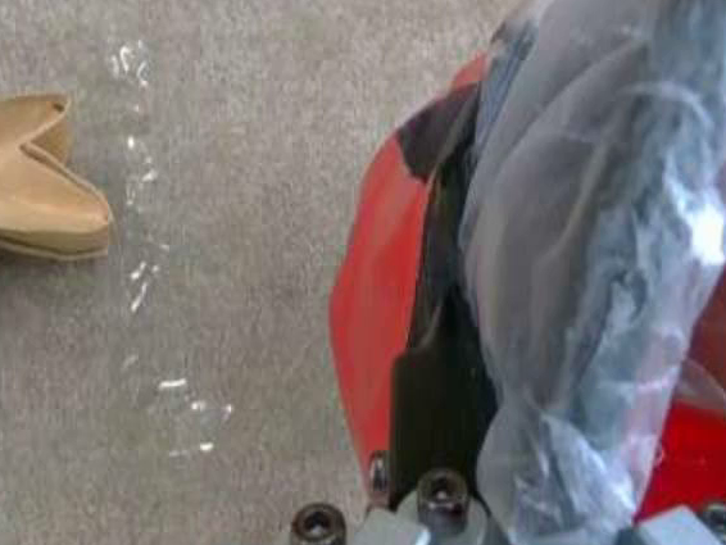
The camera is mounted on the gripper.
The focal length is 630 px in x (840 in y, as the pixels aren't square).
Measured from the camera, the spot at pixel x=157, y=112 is 41.8 centimeters away.
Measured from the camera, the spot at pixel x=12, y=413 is 34.9 centimeters away.
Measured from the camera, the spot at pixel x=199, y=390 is 38.5 centimeters away.
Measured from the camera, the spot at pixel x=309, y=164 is 44.8 centimeters away.
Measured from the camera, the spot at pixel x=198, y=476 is 37.2 centimeters away.
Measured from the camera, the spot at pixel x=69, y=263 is 37.9 centimeters away.
